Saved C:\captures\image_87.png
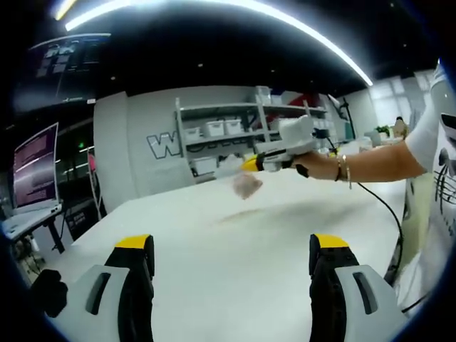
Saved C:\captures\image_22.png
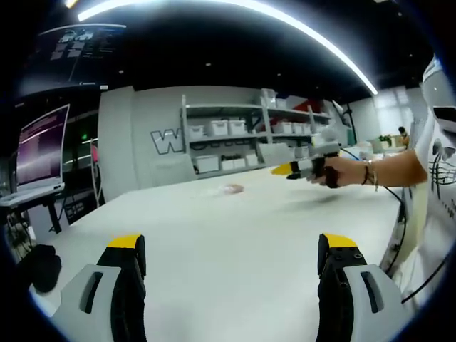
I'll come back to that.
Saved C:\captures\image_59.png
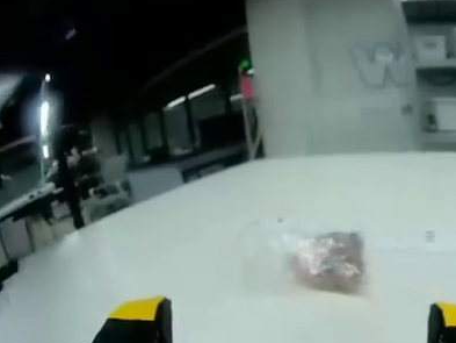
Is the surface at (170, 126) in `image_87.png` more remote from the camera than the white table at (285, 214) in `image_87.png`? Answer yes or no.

Yes.

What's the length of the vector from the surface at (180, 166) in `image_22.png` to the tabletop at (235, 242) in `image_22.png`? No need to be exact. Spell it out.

One hundred forty-three centimetres.

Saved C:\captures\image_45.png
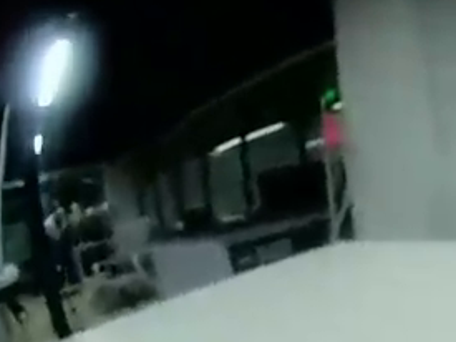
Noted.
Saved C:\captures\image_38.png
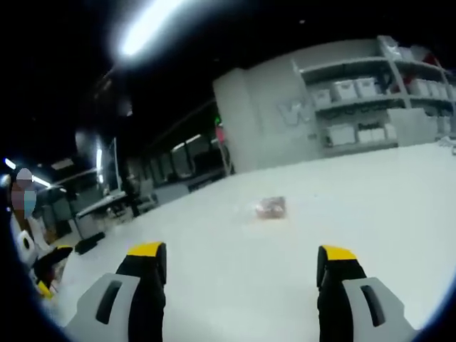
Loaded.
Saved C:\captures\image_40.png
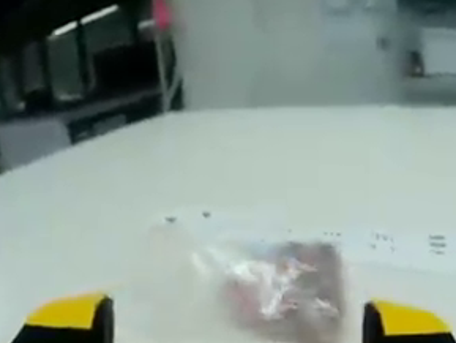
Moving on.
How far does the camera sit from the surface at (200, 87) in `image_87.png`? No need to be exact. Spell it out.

Three hundred twenty-seven centimetres.

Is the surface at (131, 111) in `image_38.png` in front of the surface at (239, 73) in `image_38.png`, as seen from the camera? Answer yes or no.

Yes.

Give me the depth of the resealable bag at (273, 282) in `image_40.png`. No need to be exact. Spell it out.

Nineteen centimetres.

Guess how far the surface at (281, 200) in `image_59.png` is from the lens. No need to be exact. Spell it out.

Forty-six centimetres.

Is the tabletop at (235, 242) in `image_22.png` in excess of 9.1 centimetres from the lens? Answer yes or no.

Yes.

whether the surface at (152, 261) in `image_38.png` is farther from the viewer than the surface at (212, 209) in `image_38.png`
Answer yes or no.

No.

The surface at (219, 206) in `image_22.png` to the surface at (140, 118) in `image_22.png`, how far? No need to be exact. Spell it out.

Three hundred seventeen centimetres.

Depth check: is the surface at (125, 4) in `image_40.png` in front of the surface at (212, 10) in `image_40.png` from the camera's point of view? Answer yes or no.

No.

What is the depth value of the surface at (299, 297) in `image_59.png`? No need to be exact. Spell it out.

Eighteen centimetres.

